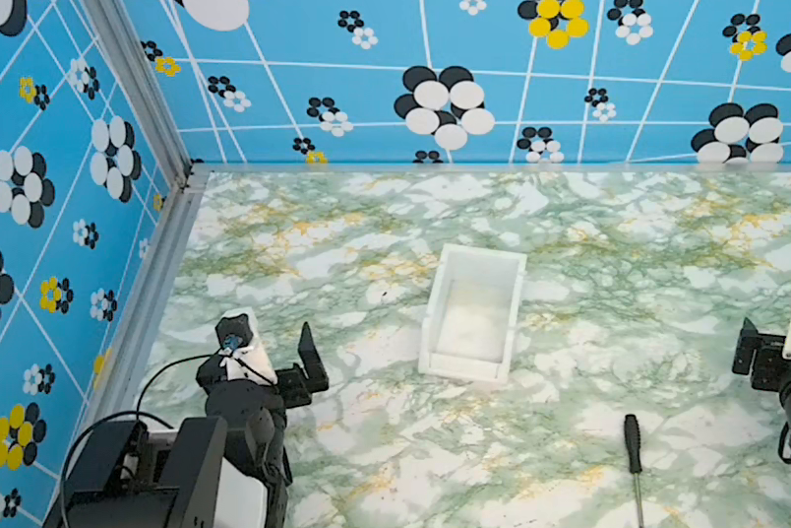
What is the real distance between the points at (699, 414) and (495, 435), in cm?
26.7
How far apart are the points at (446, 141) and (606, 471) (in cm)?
59.8
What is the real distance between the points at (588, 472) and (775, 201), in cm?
56.4
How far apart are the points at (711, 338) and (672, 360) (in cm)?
7.2
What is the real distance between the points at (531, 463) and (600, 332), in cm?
21.5
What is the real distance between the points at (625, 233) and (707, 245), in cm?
12.7
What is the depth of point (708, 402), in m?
0.96
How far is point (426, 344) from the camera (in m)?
0.95
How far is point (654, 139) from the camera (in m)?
1.23
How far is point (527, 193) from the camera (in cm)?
119.6
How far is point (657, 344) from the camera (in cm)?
101.5
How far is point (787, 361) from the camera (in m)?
0.85
